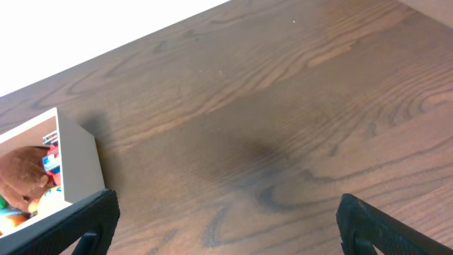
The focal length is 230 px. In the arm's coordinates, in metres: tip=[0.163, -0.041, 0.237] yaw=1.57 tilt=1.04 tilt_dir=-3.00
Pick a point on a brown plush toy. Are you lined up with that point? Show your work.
Brown plush toy: at (25, 181)
Going straight down, the gripper lands: below the picture
Gap right in the picture ≈ -0.356 m
Gap up in the picture ≈ 0.099 m
Picture right, in the arm's axes = (cos(yaw), sin(yaw)) = (cos(1.57), sin(1.57)) = (0.001, 1.000)
Picture up, in the arm's axes = (-sin(yaw), cos(yaw)) = (-1.000, 0.001)
Move = gap right × picture right + gap up × picture up = -0.356 × (0.001, 1.000) + 0.099 × (-1.000, 0.001) = (-0.099, -0.356) m
New position = tip + move = (0.163, -0.041) + (-0.099, -0.356) = (0.064, -0.397) m
Distance to move = √((-0.099)² + (-0.356)²) = 0.370 m
Lined up (within 0.02 m)? 0.370 ≥ 0.02, so no
